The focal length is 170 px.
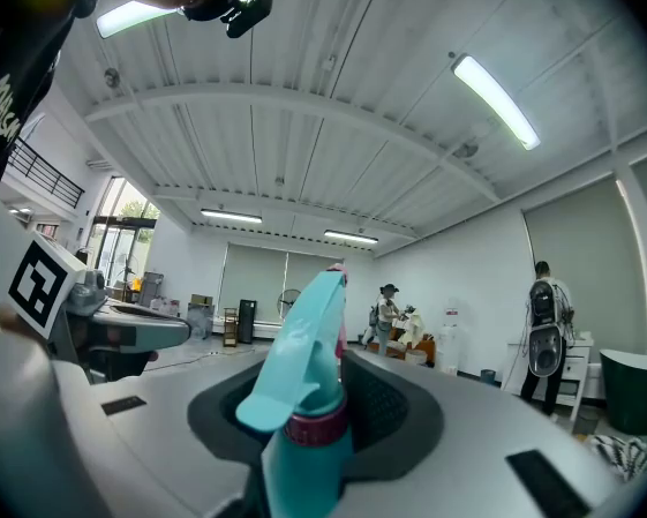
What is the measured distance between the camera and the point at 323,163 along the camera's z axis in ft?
6.812

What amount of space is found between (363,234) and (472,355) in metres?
3.329

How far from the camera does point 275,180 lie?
2438 mm

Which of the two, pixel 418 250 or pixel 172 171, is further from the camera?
pixel 418 250

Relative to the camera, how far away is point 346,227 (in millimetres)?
3997

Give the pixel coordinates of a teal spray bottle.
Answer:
[303,436]

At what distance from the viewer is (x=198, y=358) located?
215.8 centimetres

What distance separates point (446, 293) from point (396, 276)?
5.124 feet

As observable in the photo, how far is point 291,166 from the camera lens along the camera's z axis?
2.151 m

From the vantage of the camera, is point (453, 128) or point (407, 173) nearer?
point (453, 128)

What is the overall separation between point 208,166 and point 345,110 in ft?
6.614

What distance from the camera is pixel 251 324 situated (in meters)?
3.631

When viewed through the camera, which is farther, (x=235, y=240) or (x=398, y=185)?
(x=235, y=240)

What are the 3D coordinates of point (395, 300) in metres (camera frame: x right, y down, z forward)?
(1.833, 1.050, 4.190)

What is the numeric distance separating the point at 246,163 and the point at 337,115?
4.654ft

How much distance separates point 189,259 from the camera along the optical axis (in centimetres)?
395.8

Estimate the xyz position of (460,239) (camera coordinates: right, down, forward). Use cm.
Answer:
(247.3, -37.9, 267.5)

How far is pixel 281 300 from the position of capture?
13.646 feet
